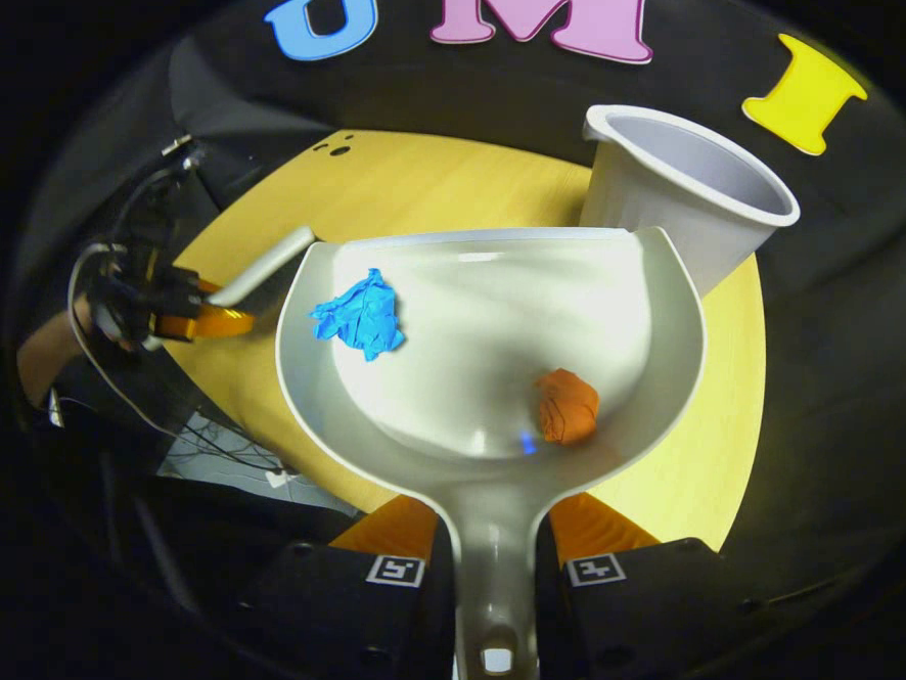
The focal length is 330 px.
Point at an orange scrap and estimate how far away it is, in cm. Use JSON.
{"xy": [567, 406], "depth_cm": 14.5}
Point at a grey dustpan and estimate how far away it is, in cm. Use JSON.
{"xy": [492, 340], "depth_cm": 16.6}
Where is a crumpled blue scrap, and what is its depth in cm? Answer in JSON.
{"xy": [359, 312], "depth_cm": 16.8}
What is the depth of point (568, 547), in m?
0.078
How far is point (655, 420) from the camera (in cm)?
12.1
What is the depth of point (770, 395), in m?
0.195
